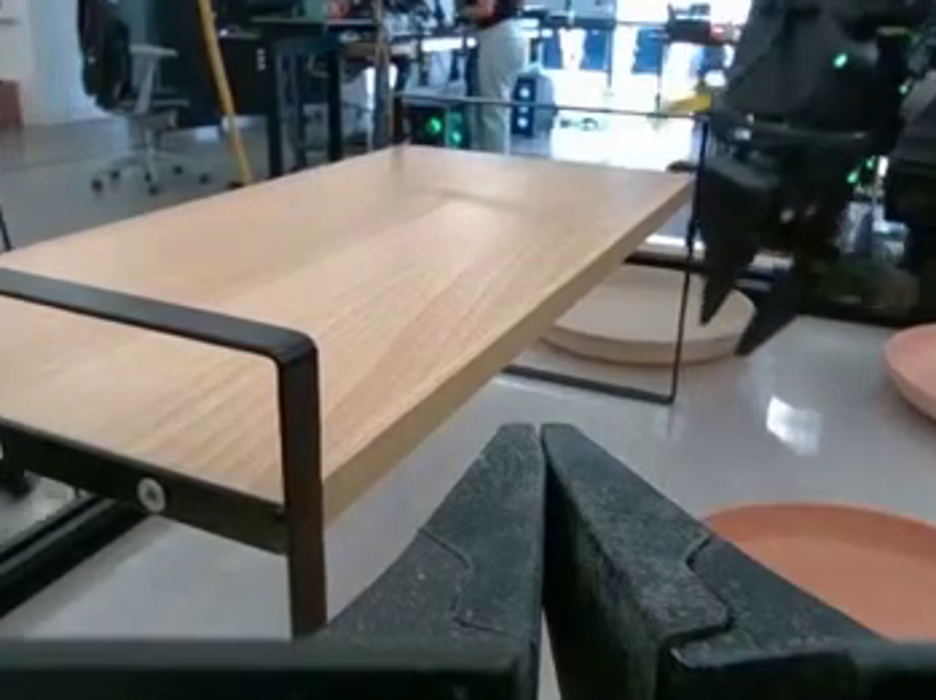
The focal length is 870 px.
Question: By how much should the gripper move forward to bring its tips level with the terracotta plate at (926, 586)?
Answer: Looks like 21.5 centimetres.

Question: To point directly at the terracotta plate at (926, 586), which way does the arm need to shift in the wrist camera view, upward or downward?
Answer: Needs to go down.

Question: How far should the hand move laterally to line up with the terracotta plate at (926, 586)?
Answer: My estimate is 18.9 centimetres right.

